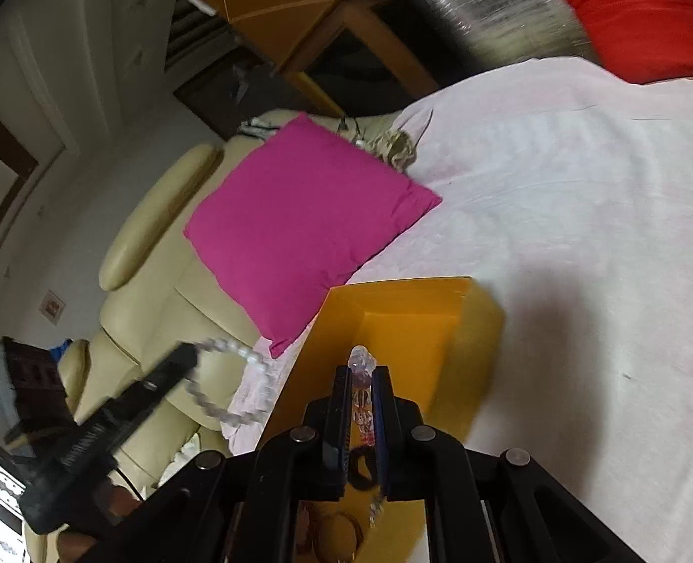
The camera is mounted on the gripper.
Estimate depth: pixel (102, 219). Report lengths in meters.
2.897 meters

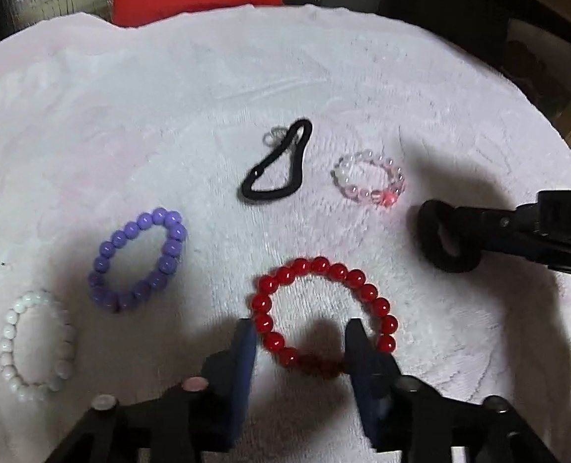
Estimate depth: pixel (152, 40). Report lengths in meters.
0.337 meters

